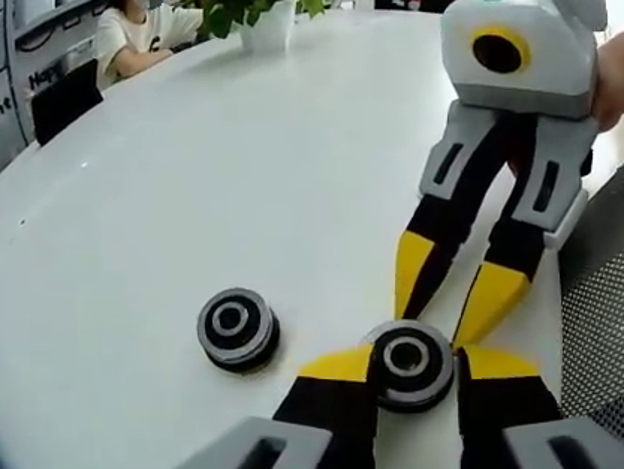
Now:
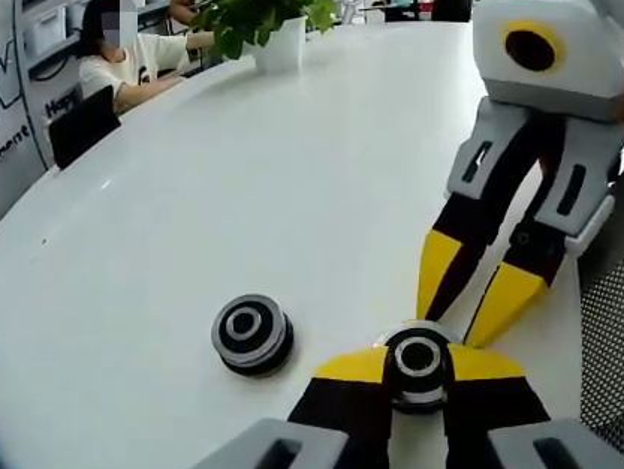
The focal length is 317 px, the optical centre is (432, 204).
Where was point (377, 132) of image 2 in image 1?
[363, 123]
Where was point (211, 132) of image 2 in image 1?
[195, 114]
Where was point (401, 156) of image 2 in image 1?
[387, 150]
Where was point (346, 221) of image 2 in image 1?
[331, 214]
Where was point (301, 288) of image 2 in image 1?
[286, 282]
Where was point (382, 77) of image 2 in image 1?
[369, 65]
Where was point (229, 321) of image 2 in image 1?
[215, 316]
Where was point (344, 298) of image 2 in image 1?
[329, 294]
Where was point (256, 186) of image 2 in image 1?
[240, 173]
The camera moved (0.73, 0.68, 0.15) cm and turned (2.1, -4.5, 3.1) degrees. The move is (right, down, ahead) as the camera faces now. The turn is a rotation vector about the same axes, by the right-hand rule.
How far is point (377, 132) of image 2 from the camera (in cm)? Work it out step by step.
Match in image 1: (363, 123)
Lens distortion: small
With the camera's turn undone = (363, 123) rotated by (-2.1, 4.5, -3.1) degrees = (385, 139)
Parallax in x = 385 − 377 = 8 px, too small to triangulate
Depth by eye ≈ 34.0 cm
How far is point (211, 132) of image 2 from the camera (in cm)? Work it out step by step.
Match in image 1: (195, 114)
Lens distortion: too large to triangulate
Depth by eye ≈ 38.0 cm
